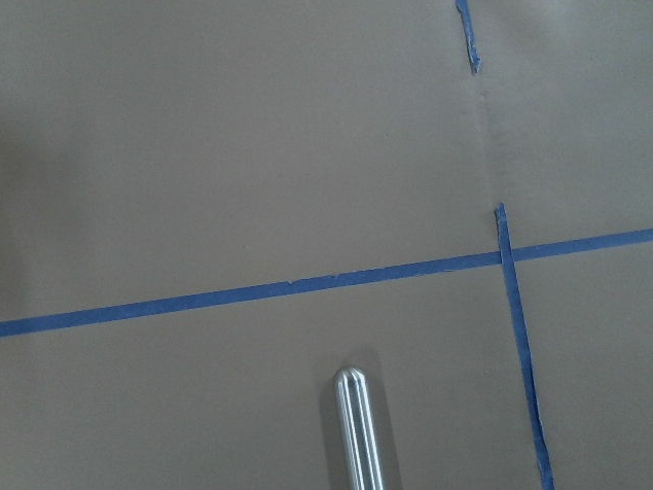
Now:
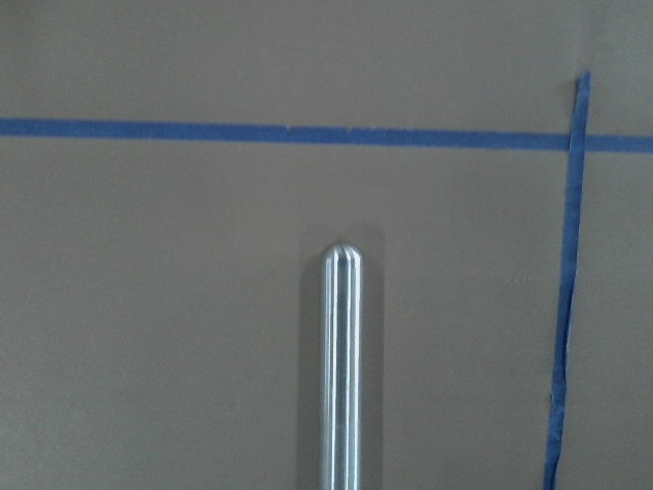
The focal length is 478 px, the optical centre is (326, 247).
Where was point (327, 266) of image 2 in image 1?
[339, 388]
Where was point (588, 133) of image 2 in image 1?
[513, 247]
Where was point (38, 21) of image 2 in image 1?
[89, 234]
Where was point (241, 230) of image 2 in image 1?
[264, 369]
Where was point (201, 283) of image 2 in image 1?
[237, 420]
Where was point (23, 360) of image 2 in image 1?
out of view
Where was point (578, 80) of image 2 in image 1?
[496, 210]
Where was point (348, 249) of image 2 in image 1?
[353, 371]
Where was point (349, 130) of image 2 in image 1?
[336, 276]
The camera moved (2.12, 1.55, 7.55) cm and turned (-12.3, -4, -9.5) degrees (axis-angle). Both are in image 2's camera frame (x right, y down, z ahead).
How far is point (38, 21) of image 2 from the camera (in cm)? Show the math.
Match in image 1: (89, 234)
Lens distortion: small
Corrected for the turn = (89, 234) rotated by (12.3, 4, 9.5) degrees = (135, 95)
Shift in x = 135 - 38 = 97 px
Pixels from centre = 135 - 326 = -191 px
Depth = (focal length * move right - pixels from centre * move ahead) / shift = (478 * 2.12 - (-191) * 7.55) / 97 = (1013.36 - (-1442.05)) / 97 = 2455.41 / 97 = 25.3 cm
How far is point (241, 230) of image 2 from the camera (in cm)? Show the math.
Match in image 1: (264, 369)
Lens distortion: small
Corrected for the turn = (264, 369) rotated by (12.3, 4, 9.5) degrees = (289, 255)
Shift in x = 289 - 241 = 48 px
Pixels from centre = 289 - 326 = -37 px
Depth = (focal length * move right - pixels from centre * move ahead) / shift = (478 * 2.12 - (-37) * 7.55) / 48 = (1013.36 - (-279.35)) / 48 = 1292.71 / 48 = 26.9 cm
